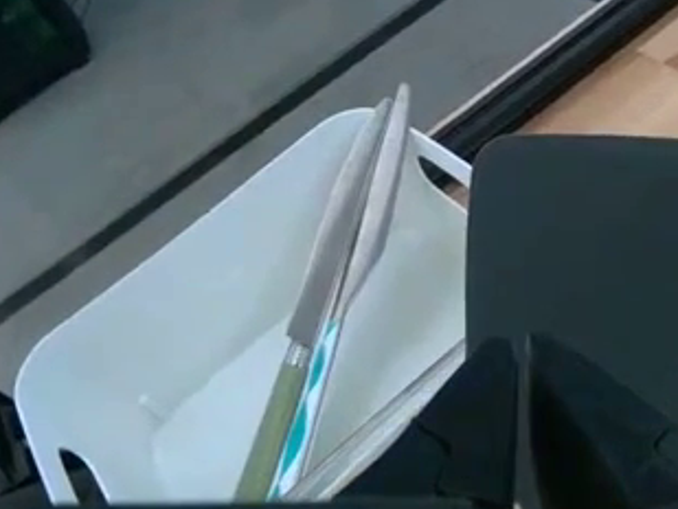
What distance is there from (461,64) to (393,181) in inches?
65.40

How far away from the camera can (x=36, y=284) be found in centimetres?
204.4

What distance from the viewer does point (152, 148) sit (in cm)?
222.1

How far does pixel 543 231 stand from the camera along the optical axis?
0.699ft

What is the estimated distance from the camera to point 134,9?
281.9 centimetres

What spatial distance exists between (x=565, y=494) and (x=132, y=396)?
0.992ft

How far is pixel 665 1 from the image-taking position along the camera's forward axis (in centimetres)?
40.8

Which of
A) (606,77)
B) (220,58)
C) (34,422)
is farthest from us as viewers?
(220,58)

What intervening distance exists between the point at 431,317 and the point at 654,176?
0.528ft

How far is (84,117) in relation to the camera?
2.48 meters

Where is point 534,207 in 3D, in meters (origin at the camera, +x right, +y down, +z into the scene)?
(0.061, -0.015, 0.215)

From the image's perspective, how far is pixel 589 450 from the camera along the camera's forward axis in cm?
6.7

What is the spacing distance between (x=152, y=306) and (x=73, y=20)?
263.4cm

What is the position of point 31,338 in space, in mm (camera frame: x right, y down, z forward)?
(-750, 210, 1919)

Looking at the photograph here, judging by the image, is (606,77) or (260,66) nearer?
(606,77)

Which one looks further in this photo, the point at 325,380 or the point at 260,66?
the point at 260,66

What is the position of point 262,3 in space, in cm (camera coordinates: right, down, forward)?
(-25.1, -85.8, 248.9)

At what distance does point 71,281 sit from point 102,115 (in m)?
0.70

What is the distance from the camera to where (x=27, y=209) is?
2.28 metres

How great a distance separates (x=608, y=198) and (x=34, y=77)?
2781mm

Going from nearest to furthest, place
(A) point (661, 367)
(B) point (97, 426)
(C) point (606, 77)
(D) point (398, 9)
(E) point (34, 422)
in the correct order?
1. (A) point (661, 367)
2. (E) point (34, 422)
3. (B) point (97, 426)
4. (C) point (606, 77)
5. (D) point (398, 9)

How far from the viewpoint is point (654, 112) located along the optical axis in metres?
0.37

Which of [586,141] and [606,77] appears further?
[606,77]
